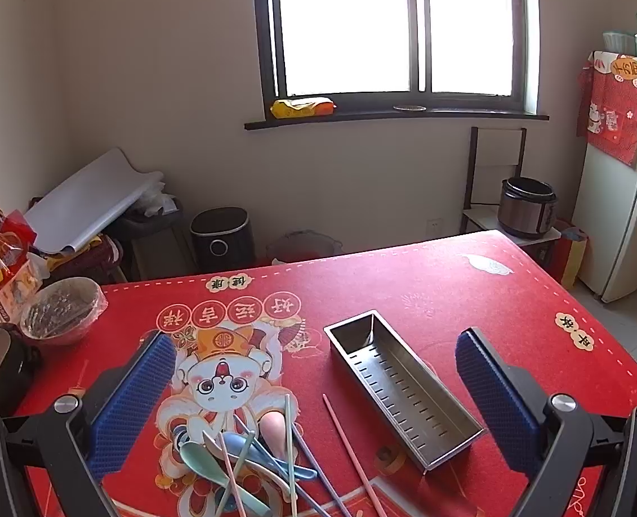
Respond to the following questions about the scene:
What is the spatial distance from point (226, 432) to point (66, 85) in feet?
4.621

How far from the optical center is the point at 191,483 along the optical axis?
355 mm

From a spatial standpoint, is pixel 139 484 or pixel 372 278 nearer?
pixel 139 484

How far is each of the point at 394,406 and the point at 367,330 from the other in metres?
0.155

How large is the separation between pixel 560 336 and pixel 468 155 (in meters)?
1.204

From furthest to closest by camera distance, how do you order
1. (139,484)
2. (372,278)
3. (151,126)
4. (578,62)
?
(578,62)
(151,126)
(372,278)
(139,484)

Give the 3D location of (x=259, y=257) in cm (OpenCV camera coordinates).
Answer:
(-25.7, -0.4, 151.2)

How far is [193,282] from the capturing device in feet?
2.406

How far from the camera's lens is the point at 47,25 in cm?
78.7

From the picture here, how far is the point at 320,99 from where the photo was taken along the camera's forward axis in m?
1.287

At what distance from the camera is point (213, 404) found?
1.536 feet

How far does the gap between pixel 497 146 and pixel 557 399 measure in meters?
1.755

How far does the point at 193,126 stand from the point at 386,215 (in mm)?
932

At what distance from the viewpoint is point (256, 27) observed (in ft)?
3.521

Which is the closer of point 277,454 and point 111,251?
point 277,454

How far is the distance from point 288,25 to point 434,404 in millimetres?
1402

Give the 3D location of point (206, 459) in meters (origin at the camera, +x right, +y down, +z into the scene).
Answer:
(-0.141, 0.264, 0.378)

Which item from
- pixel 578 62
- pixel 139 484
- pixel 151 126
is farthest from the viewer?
pixel 578 62

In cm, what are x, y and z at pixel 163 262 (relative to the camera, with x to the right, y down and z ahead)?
(-66.7, 2.5, 138.7)

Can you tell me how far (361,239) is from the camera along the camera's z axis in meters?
1.620

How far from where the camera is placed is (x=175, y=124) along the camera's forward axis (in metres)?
1.197

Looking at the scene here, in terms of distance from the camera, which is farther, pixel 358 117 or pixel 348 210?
pixel 348 210

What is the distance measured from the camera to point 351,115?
4.236ft
